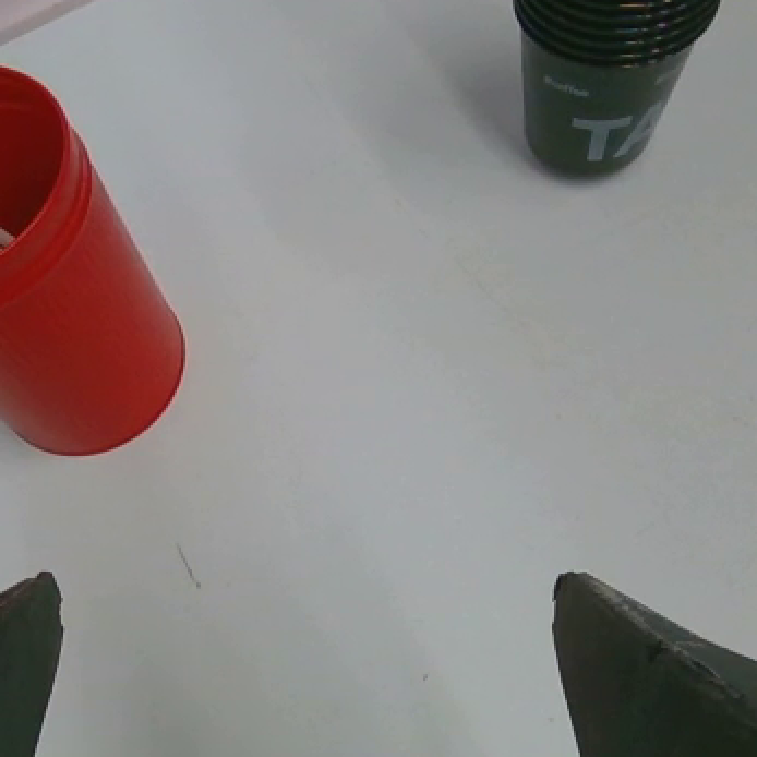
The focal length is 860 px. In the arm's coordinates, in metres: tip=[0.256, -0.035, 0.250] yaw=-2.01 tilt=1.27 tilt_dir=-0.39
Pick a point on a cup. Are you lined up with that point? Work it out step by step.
Cup: at (616, 77)
Spot straight below the gripper: (400, 741)
Gap right in the image ≈ 0.115 m
Gap up in the image ≈ 0.271 m
Image right, in the arm's axes = (cos(yaw), sin(yaw)) = (cos(-2.01), sin(-2.01)) = (-0.425, -0.905)
Image up, in the arm's axes = (-sin(yaw), cos(yaw)) = (0.905, -0.425)
Move = gap right × image right + gap up × image up = 0.115 × (-0.425, -0.905) + 0.271 × (0.905, -0.425) = (0.196, -0.219) m
New position = tip + move = (0.256, -0.035) + (0.196, -0.219) = (0.452, -0.254) m
Length of the move = √(0.196² + (-0.219)²) = 0.294 m
Lined up (within 0.02 m)? 0.294 ≥ 0.02, so no
